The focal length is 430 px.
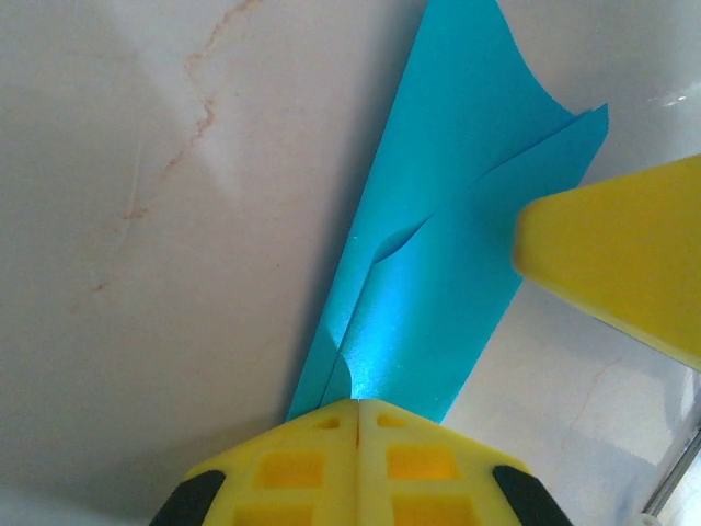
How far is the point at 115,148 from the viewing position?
0.206ft

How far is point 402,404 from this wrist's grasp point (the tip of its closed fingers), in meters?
0.012

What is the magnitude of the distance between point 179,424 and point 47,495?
0.065ft

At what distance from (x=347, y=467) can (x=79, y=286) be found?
0.048m

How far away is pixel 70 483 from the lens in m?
0.066

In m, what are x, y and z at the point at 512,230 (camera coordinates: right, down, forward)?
(0.043, -0.008, 0.115)

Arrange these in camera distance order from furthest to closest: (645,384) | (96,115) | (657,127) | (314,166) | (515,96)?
1. (645,384)
2. (657,127)
3. (515,96)
4. (314,166)
5. (96,115)

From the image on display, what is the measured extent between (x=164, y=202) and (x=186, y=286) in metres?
0.014

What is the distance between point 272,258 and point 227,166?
18 millimetres

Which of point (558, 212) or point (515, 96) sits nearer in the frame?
point (558, 212)

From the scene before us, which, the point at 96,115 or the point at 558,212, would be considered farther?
the point at 558,212

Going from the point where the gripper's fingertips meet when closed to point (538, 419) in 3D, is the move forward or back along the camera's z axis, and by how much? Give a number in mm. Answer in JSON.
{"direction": "forward", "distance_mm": 50}

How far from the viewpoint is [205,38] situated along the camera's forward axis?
6.8 cm

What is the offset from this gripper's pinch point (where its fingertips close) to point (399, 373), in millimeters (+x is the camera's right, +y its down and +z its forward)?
(9, -10, 4)

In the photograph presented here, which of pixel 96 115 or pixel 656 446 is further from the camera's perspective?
pixel 656 446

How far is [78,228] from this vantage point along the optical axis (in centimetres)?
6.2

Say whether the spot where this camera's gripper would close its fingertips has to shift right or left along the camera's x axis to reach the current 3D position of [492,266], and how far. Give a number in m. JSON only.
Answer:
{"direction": "right", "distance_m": 0.035}

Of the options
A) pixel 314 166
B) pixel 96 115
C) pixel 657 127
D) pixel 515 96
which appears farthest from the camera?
pixel 657 127

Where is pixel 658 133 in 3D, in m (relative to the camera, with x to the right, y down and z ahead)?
(0.121, -0.051, 0.167)

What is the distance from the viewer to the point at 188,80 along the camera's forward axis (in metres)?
0.067

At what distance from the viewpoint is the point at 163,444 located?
0.073 m

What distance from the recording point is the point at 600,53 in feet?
0.444

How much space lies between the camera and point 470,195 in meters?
0.103

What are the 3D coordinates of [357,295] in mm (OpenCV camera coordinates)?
(1, 7, 88)

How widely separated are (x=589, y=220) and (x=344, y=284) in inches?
1.87

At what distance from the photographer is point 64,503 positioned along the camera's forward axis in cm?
6.5
